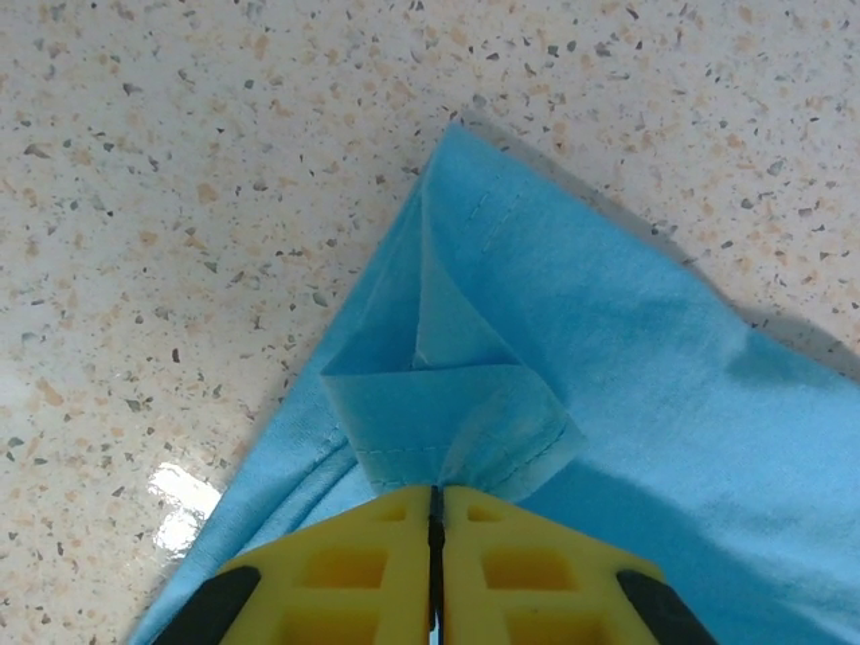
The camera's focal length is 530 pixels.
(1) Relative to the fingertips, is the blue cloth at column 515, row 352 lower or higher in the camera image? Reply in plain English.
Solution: In the camera image, the blue cloth at column 515, row 352 appears higher than the fingertips.
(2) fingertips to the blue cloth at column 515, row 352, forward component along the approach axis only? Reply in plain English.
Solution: To be level with the blue cloth at column 515, row 352, the gripper must still advance 0.041 m.
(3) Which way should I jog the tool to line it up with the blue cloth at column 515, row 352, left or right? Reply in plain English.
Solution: The side of the gripper that the blue cloth at column 515, row 352 is on is the right.
